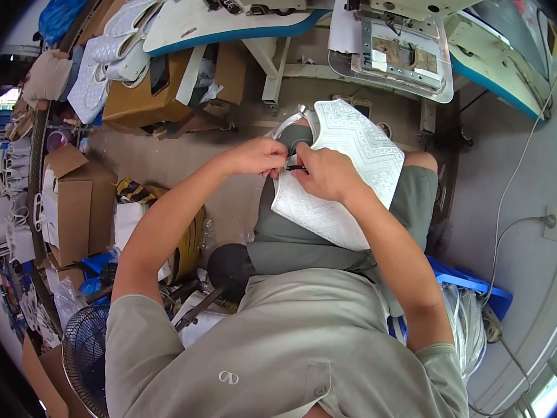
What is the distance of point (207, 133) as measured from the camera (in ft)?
3.851

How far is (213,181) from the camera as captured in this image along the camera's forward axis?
355 mm

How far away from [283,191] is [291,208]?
0.123 ft

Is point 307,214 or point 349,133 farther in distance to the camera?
point 349,133

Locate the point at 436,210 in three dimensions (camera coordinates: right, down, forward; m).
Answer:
(0.779, -0.001, 0.861)

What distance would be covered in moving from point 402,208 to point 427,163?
6.47 inches

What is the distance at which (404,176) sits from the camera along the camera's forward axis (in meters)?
0.450

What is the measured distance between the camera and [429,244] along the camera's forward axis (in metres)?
0.779

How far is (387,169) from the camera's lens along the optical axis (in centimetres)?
45.0

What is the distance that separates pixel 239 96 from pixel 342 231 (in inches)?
31.85

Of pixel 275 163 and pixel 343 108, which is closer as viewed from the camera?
pixel 275 163

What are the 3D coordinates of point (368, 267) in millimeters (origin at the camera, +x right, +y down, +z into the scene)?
(181, 116, 397)

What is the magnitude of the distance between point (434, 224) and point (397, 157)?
56.0 centimetres

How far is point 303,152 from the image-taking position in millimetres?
373

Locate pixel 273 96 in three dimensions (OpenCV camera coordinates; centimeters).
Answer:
(-2.7, -51.9, 89.8)

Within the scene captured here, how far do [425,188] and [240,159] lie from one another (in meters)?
0.415

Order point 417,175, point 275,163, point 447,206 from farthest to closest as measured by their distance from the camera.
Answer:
1. point 447,206
2. point 417,175
3. point 275,163

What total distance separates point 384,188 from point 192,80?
0.651 meters

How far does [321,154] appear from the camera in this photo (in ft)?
1.162

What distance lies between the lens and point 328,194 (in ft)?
1.103

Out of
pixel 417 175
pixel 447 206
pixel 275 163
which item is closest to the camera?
pixel 275 163

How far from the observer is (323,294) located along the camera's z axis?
33.4 cm
